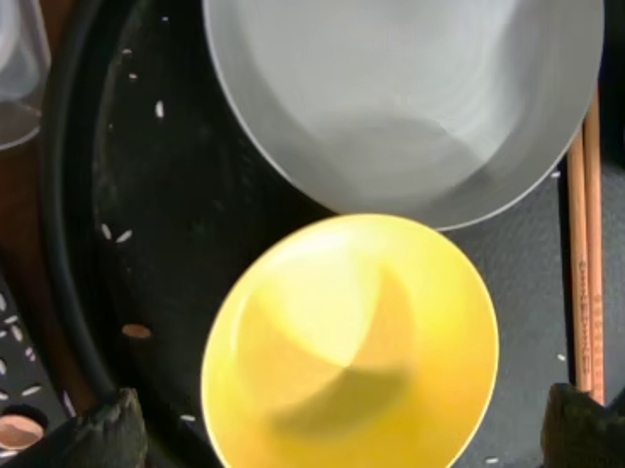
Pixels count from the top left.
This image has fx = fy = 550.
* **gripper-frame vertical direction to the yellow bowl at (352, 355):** down
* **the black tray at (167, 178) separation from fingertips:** 15.7 centimeters
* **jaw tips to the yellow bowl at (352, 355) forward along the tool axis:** 13.2 centimeters
